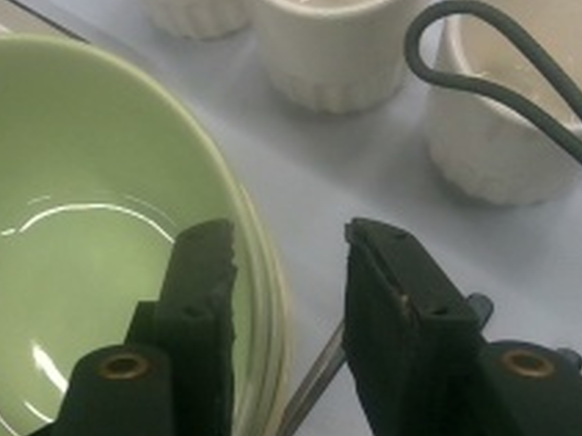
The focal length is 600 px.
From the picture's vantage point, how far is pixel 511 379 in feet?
0.228

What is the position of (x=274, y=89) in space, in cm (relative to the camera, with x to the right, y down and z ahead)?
(-0.7, -5.2, 24.5)

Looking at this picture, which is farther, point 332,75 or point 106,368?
point 332,75

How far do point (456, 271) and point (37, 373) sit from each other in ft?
0.473

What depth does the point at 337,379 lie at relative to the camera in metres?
0.211

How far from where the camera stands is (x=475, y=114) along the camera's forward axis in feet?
0.558

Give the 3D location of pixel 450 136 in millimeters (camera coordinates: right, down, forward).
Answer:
(50, -25, 194)

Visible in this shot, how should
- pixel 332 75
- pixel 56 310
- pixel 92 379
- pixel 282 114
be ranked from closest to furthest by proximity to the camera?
pixel 92 379 < pixel 56 310 < pixel 332 75 < pixel 282 114

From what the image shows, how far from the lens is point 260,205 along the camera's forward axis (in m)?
0.232

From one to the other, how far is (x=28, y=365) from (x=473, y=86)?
14.9 cm

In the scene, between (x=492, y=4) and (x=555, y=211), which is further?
(x=555, y=211)

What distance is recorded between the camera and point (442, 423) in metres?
0.077

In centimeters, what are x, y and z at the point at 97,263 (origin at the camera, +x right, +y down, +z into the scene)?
(-5.8, 1.4, 17.6)

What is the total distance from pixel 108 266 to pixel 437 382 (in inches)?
4.89

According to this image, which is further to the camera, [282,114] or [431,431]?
[282,114]

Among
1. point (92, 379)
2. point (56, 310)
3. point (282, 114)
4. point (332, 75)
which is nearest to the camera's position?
point (92, 379)

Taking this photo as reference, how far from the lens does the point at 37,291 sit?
175 mm

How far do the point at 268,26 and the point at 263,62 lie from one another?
0.043 metres

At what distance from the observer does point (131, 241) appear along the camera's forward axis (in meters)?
0.177

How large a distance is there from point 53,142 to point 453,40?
0.369 feet

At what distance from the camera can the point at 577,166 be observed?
189mm

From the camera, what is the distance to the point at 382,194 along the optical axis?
229 millimetres

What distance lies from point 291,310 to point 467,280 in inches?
2.48
